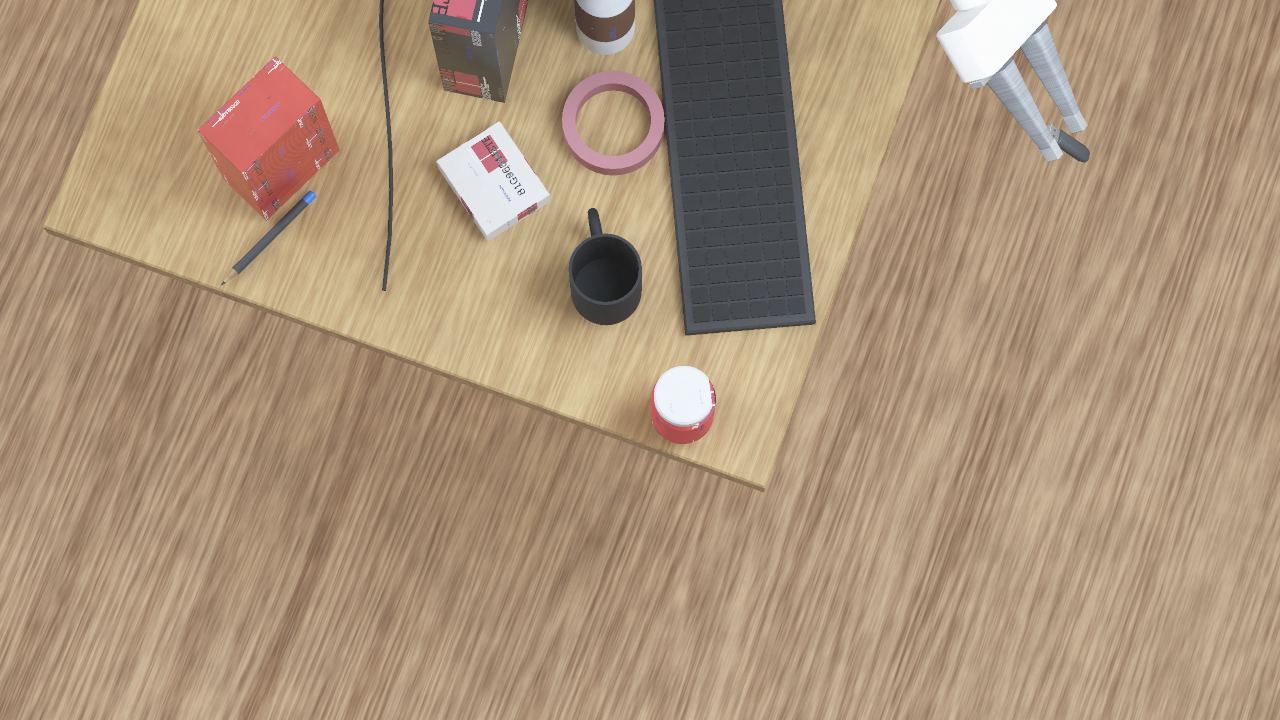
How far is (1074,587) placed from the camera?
3.402 meters

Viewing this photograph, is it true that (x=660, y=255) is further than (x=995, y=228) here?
No

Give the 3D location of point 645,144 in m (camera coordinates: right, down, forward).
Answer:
(0.005, -0.216, 2.749)

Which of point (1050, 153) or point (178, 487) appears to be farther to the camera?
point (178, 487)

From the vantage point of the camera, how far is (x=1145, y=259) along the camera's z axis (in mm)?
3489

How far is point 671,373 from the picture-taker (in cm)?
262.5

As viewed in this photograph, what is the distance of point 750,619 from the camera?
3.394m

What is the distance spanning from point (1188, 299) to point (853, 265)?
0.426m

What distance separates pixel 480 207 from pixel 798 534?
0.854 metres

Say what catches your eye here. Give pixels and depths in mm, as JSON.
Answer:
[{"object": "keyboard", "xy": [734, 165], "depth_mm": 2755}]

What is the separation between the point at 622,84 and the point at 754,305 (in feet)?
0.859

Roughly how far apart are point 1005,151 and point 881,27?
2.476 feet

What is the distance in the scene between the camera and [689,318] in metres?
2.723

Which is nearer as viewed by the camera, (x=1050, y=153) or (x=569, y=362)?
(x=1050, y=153)

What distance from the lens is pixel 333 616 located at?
3.393 metres

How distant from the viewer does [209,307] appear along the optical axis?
3474mm

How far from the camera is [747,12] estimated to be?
2786mm

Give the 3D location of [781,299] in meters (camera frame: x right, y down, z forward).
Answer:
(0.140, -0.060, 2.724)
